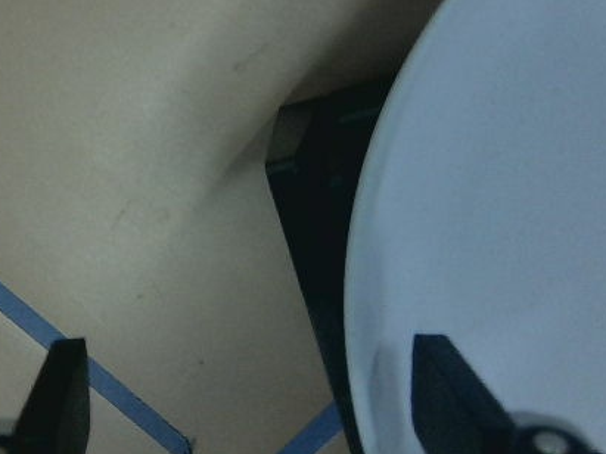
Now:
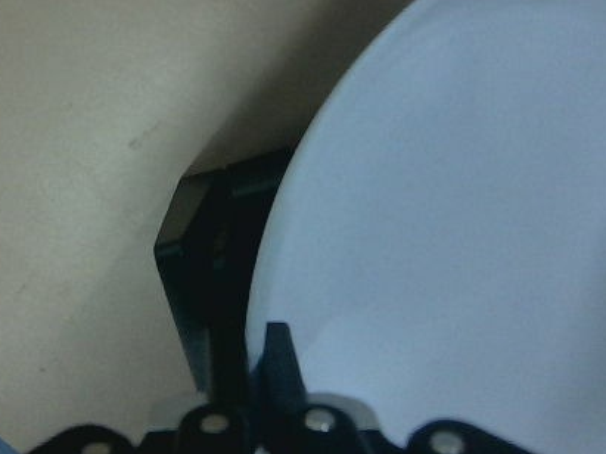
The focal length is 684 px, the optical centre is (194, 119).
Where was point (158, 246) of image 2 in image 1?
[270, 163]
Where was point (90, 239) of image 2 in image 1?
[190, 165]
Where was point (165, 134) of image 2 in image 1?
[271, 56]
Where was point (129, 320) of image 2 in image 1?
[228, 249]
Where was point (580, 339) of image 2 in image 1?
out of view
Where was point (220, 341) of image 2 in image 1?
on the gripper
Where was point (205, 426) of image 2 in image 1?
on the gripper
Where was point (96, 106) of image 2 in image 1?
[199, 26]
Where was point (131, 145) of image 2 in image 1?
[235, 67]
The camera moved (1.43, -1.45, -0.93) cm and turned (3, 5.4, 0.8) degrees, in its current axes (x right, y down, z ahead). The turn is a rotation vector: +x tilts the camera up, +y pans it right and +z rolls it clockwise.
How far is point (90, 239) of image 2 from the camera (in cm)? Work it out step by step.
Match in image 1: (190, 165)
Lens distortion: small
Corrected for the turn = (190, 165) rotated by (-3, -5.4, -0.8) degrees = (126, 202)
Parallax in y = 202 - 239 = -37 px
Pixels from centre = 202 - 119 = 83 px
Depth = (focal length · move down - pixels from centre · move ahead) / parallax = (684 · (-1.45) - 83 · (-0.93)) / (-37) = (-991.8 - (-77.19)) / (-37) = -914.61 / (-37) = 24.7 cm
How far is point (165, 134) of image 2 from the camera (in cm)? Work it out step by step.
Match in image 1: (271, 56)
Lens distortion: small
Corrected for the turn = (271, 56) rotated by (-3, -5.4, -0.8) degrees = (205, 92)
Parallax in y = 92 - 134 = -42 px
Pixels from centre = 92 - 119 = -27 px
Depth = (focal length · move down - pixels from centre · move ahead) / parallax = (684 · (-1.45) - (-27) · (-0.93)) / (-42) = (-991.8 - 25.11) / (-42) = -1016.91 / (-42) = 24.2 cm
